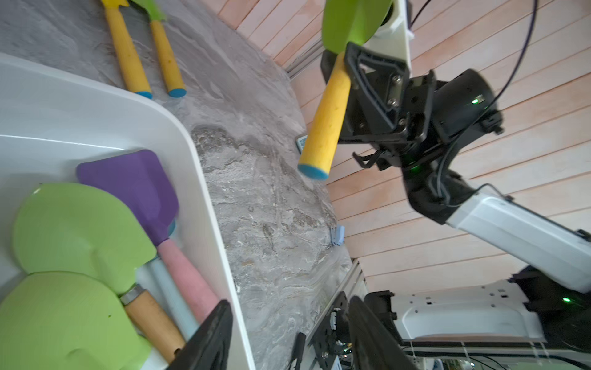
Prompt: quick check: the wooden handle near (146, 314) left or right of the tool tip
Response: Confirmed: left.

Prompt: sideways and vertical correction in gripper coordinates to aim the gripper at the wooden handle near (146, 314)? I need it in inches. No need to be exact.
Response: Shift 5 inches left and 4 inches down.

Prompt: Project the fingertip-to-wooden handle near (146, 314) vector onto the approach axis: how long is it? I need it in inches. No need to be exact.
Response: About 2 inches.

